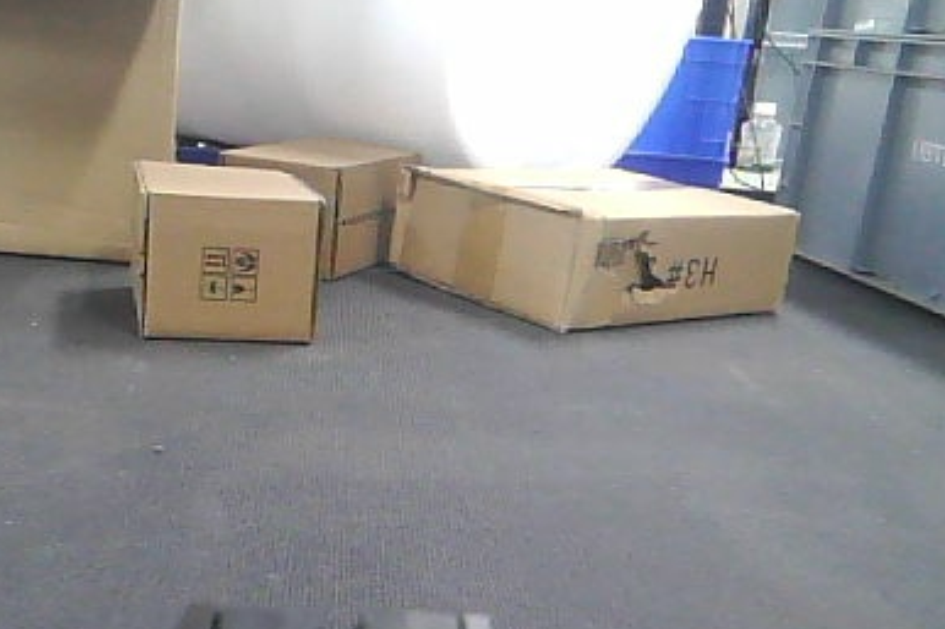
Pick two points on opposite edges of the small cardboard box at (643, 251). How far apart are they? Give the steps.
Actual size ≈ 32.1 cm
Endpoints: (392, 248), (791, 253)
Apparent size = √((791 - 392)² + (253 - 248)²) = 399 px
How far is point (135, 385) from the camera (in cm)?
69.3
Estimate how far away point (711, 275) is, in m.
0.951
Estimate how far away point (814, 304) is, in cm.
104.2
